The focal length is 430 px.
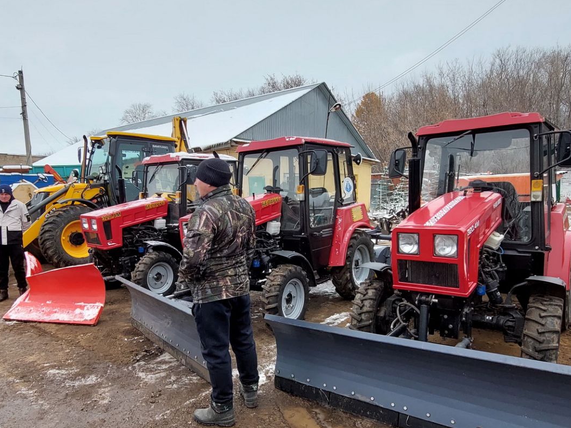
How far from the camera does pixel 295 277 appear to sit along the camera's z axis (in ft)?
15.9

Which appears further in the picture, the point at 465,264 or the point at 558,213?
the point at 558,213

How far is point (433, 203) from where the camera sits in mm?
3880

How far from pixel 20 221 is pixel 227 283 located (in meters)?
5.01

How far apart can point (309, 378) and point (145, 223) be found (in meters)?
3.98

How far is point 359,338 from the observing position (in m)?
2.94

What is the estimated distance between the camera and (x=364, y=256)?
6.40 metres

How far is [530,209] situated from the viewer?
12.6 ft

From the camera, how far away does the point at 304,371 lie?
3253mm

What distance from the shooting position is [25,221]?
6418mm

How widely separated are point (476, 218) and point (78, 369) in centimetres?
376

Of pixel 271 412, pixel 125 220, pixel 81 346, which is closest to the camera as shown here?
pixel 271 412

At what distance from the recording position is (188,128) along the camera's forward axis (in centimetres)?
2018

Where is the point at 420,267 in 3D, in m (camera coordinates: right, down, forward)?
(0.99, 0.42, 3.24)

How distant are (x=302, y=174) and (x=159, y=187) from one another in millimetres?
2763

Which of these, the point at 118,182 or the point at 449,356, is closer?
the point at 449,356

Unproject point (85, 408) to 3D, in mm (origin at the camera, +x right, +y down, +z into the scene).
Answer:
(-1599, 1563, 3237)

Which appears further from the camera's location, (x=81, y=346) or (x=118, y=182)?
(x=118, y=182)

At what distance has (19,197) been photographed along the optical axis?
921 centimetres

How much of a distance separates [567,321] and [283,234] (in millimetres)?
2988

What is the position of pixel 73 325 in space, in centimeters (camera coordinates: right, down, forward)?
(-270, 143, 526)

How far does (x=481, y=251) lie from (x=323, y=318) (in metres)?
2.33

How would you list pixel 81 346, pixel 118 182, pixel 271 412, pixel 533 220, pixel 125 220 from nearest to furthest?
1. pixel 271 412
2. pixel 533 220
3. pixel 81 346
4. pixel 125 220
5. pixel 118 182
